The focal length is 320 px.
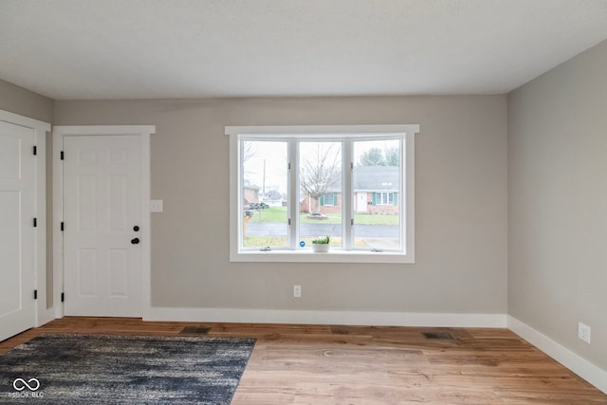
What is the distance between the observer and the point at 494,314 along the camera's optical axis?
3.29 meters

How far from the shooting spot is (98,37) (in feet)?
7.01

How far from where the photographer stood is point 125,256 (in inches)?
139

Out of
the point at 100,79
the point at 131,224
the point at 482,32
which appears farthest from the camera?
the point at 131,224

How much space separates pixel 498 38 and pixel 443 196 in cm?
157

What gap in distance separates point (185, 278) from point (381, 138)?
8.55 ft

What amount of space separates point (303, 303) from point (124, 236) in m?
2.09

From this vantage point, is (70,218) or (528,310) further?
(70,218)

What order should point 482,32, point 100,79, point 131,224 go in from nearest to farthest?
point 482,32
point 100,79
point 131,224

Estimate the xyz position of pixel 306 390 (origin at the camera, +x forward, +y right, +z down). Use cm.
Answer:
(222, 2, 129)

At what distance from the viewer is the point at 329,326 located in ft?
10.9

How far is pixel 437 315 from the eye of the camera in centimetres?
332

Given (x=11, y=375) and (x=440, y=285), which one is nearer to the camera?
(x=11, y=375)

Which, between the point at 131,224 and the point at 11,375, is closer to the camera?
the point at 11,375

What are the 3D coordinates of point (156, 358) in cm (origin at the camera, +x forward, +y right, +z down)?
(263, -120, 128)

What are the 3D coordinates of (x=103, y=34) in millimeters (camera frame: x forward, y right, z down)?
(2098, -1302, -1095)

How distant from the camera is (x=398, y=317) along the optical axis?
11.0 feet

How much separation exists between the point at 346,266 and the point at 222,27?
2.45 metres

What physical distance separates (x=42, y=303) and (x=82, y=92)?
221 cm

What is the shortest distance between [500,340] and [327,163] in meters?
2.39

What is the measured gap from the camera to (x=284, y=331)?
320 centimetres

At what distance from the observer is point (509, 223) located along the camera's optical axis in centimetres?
326

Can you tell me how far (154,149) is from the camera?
11.4ft
